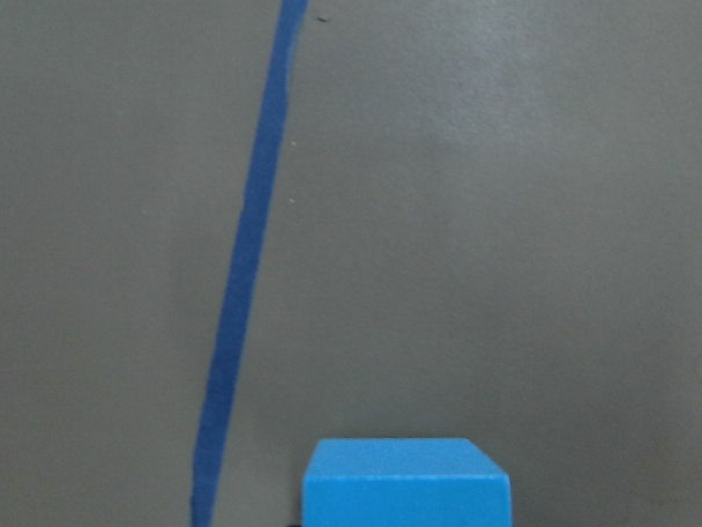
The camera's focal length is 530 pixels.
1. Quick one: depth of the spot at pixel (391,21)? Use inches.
7.9
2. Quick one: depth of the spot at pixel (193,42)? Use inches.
7.9
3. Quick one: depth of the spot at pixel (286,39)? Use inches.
7.9
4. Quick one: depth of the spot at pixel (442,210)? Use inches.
7.4
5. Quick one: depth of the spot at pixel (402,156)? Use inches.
7.6
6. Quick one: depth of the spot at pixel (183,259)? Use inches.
7.5
